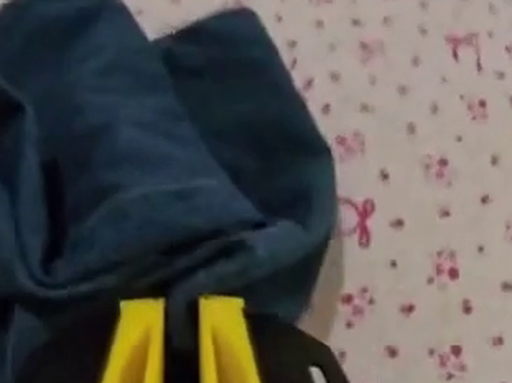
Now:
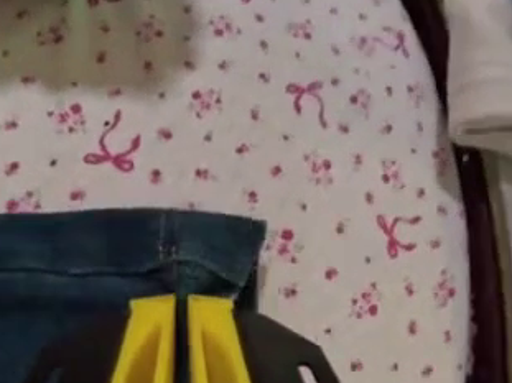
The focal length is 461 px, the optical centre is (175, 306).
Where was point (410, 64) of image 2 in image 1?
out of view
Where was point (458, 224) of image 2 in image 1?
out of view
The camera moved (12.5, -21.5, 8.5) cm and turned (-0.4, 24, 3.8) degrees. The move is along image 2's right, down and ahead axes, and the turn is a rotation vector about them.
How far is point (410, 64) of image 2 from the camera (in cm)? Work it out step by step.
Same point in image 1: out of view, so can't triangulate
Depth ≈ 25.0 cm
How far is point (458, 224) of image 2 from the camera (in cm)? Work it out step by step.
Same point in image 1: out of view, so can't triangulate
Depth ≈ 23.4 cm
